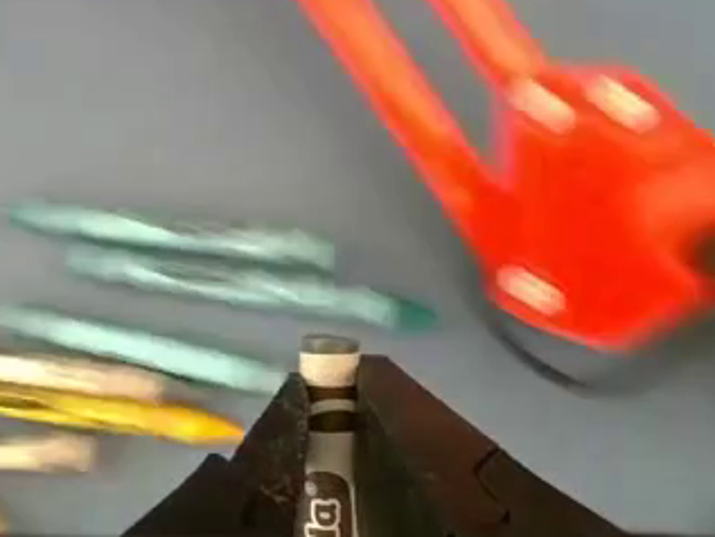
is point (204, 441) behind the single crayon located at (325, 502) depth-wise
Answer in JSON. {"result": true}
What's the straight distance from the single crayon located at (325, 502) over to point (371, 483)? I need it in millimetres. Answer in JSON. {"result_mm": 15}
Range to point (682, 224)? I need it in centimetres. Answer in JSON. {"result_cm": 14.9}
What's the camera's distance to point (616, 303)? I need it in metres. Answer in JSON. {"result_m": 0.154}
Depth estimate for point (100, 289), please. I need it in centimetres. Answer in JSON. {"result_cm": 18.6}
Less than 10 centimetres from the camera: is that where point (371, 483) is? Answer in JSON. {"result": true}
